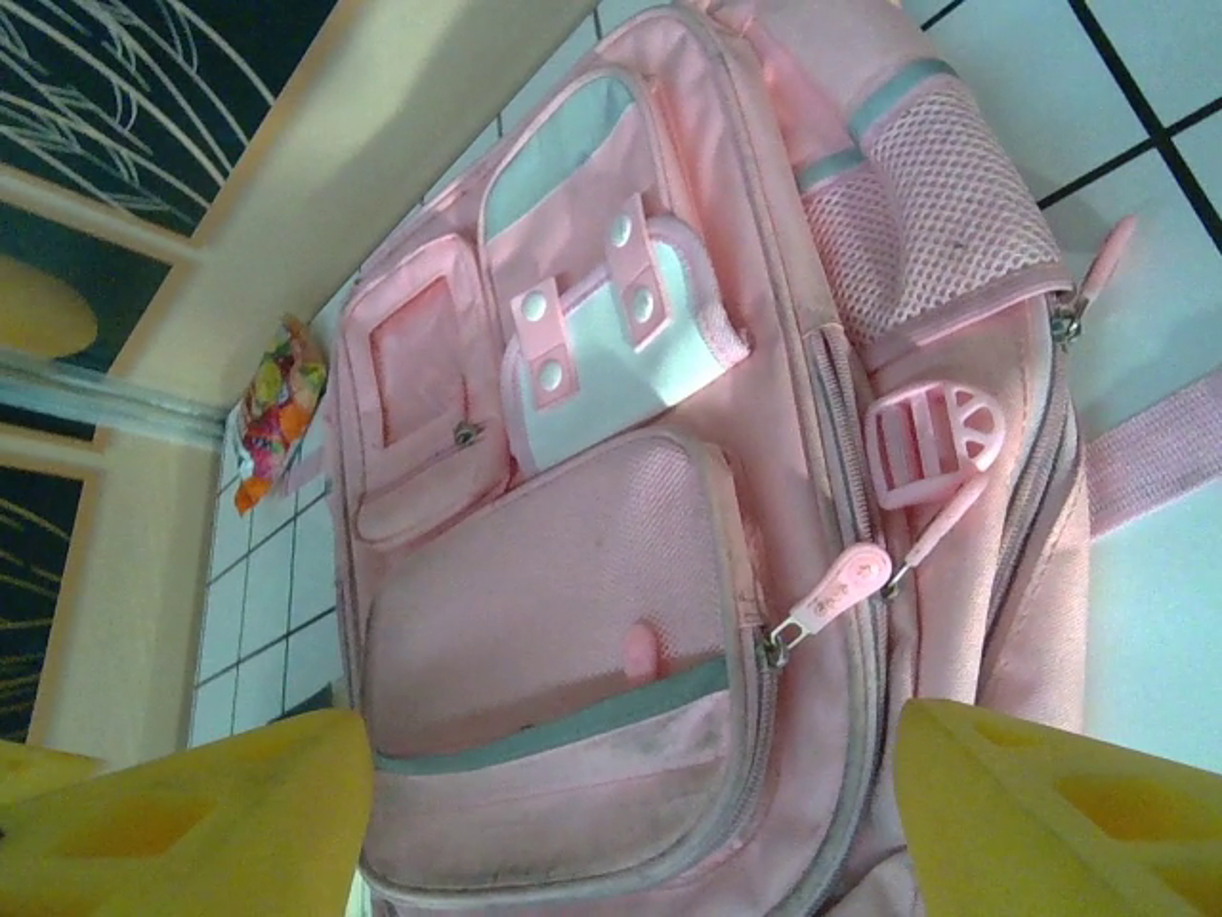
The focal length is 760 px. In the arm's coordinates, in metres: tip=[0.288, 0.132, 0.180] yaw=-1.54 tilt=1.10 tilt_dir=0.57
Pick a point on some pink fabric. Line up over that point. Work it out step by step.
Pink fabric: pixel (1165, 449)
Where the gripper would land: (1016, 757)
Offset right in the image ≈ 0.041 m
Offset up in the image ≈ 0.078 m
Image right, in the arm's axes = (cos(yaw), sin(yaw)) = (cos(-1.54), sin(-1.54)) = (0.031, -1.000)
Image up, in the arm's axes = (-sin(yaw), cos(yaw)) = (1.000, 0.031)
Move = offset right × image right + offset up × image up = 0.041 × (0.031, -1.000) + 0.078 × (1.000, 0.031) = (0.079, -0.039) m
New position = tip + move = (0.288, 0.132) + (0.079, -0.039) = (0.367, 0.093) m
Length of the move = √(0.079² + (-0.039)²) = 0.088 m
Lined up to begin with (within 0.02 m)? 0.088 ≥ 0.02, so no
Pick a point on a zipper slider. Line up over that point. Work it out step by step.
Zipper slider: pixel (860, 574)
Where the gripper would land: (1016, 757)
Offset right in the image ≈ -0.028 m
Offset up in the image ≈ 0.049 m
Image right, in the arm's axes = (cos(yaw), sin(yaw)) = (cos(-1.54), sin(-1.54)) = (0.031, -1.000)
Image up, in the arm's axes = (-sin(yaw), cos(yaw)) = (1.000, 0.031)
Move = offset right × image right + offset up × image up = -0.028 × (0.031, -1.000) + 0.049 × (1.000, 0.031) = (0.048, 0.030) m
New position = tip + move = (0.288, 0.132) + (0.048, 0.030) = (0.336, 0.162) m
Length of the move = √(0.048² + 0.030²) = 0.057 m
Lined up to begin with (within 0.02 m)? 0.057 ≥ 0.02, so no
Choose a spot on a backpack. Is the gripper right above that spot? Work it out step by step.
Backpack: pixel (707, 457)
Where the gripper would land: (1016, 757)
Offset right in the image ≈ -0.068 m
Offset up in the image ≈ 0.093 m
Image right, in the arm's axes = (cos(yaw), sin(yaw)) = (cos(-1.54), sin(-1.54)) = (0.031, -1.000)
Image up, in the arm's axes = (-sin(yaw), cos(yaw)) = (1.000, 0.031)
Move = offset right × image right + offset up × image up = -0.068 × (0.031, -1.000) + 0.093 × (1.000, 0.031) = (0.091, 0.071) m
New position = tip + move = (0.288, 0.132) + (0.091, 0.071) = (0.379, 0.203) m
Length of the move = √(0.091² + 0.071²) = 0.115 m
Lined up (within 0.02 m)? 0.115 ≥ 0.02, so no
